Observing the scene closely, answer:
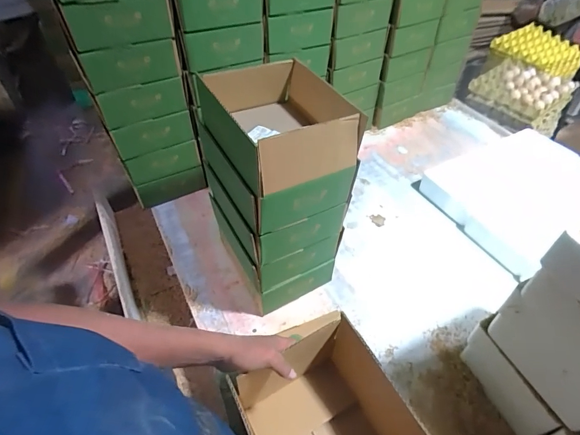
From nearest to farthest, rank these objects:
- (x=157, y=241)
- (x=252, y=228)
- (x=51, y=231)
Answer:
(x=252, y=228) → (x=157, y=241) → (x=51, y=231)

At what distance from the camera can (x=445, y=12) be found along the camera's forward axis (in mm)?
1113

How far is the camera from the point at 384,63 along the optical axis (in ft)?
3.735

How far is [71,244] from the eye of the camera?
1.845 metres

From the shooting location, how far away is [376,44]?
1077mm

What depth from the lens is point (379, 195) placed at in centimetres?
106.9

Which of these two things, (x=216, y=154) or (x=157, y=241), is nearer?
(x=216, y=154)

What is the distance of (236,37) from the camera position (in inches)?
32.20

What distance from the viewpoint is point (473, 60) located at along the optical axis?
74.88 inches

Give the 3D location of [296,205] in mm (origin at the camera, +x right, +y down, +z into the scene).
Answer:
(11, -21, 608)

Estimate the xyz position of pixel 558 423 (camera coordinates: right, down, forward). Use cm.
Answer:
(41.0, 31.3, 53.8)

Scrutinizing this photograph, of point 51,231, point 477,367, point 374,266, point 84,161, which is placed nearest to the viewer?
point 477,367

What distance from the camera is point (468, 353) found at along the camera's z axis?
0.701 m

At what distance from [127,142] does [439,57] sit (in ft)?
3.370

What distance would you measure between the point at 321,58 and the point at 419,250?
583 mm

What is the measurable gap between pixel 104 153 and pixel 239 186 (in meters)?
1.975

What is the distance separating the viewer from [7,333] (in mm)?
229

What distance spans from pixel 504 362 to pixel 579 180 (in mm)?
687

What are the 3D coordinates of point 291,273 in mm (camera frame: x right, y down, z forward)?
(4, 115, 754)

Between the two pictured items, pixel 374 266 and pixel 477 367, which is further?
pixel 374 266

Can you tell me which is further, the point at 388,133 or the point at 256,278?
the point at 388,133

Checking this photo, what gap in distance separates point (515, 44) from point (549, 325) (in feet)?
5.170

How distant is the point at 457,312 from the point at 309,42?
2.474 ft
